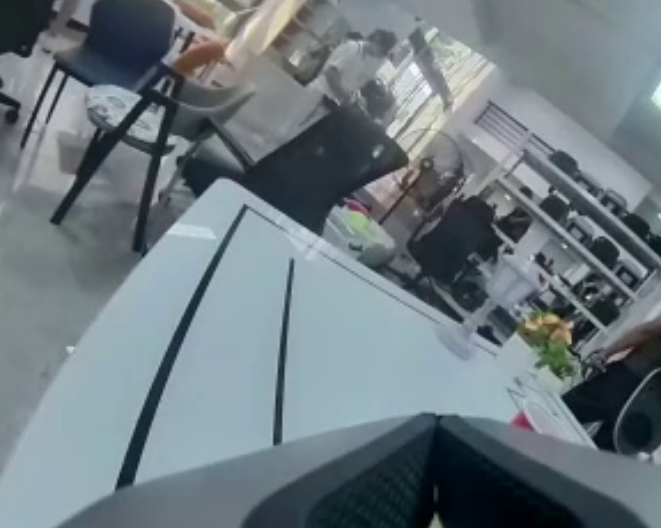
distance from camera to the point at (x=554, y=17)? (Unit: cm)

215

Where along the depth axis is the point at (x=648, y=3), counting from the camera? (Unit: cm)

126

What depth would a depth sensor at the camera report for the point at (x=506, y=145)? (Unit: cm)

349

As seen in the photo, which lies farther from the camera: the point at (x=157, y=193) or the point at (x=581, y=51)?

point at (x=581, y=51)

